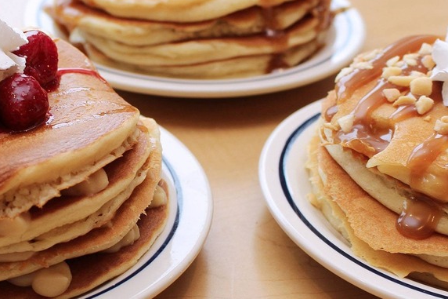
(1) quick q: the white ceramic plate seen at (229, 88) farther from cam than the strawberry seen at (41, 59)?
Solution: yes
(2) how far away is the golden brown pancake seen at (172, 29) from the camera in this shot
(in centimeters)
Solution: 61.6 cm
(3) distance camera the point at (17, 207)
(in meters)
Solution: 0.400 m
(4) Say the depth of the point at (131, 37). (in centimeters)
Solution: 61.2 cm
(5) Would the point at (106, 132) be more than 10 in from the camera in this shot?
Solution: yes
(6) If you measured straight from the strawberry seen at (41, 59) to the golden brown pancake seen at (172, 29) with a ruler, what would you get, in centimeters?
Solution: 17.2 cm
